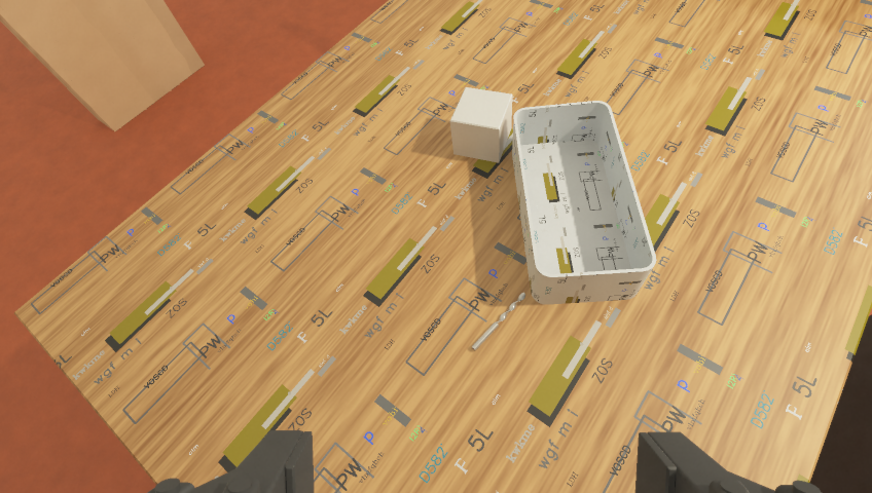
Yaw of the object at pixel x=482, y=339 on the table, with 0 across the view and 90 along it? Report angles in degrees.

46

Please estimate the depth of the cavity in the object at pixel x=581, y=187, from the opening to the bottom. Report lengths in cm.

4.9

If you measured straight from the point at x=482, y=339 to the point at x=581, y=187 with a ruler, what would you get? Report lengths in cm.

18.1

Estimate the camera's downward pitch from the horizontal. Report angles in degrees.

59

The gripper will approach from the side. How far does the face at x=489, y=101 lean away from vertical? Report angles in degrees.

90

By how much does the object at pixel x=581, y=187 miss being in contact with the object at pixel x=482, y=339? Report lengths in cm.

0.5

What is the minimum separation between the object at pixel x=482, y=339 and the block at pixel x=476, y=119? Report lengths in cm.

14.9

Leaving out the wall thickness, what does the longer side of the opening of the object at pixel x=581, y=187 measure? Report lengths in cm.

17.7

